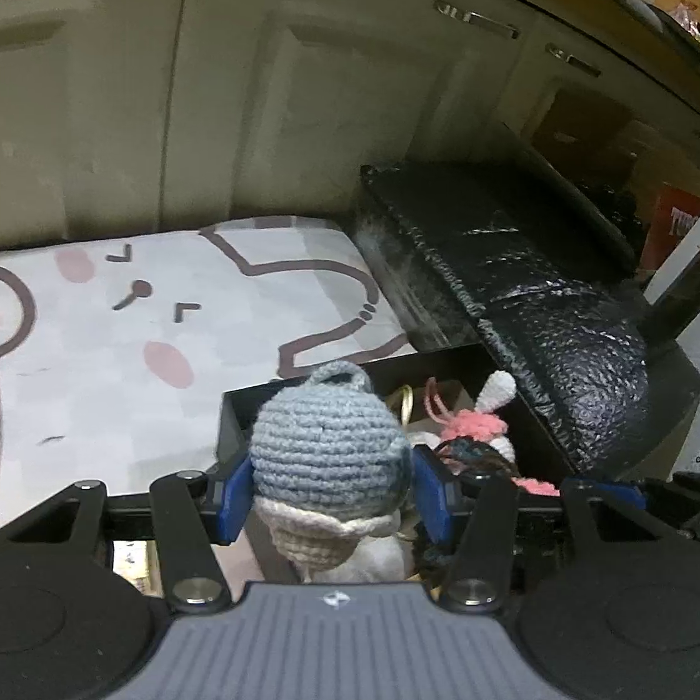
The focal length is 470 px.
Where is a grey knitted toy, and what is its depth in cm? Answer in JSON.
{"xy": [327, 450], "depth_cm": 12.5}
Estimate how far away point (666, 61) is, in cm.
44.5
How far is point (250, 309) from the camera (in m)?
0.384
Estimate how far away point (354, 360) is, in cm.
38.4
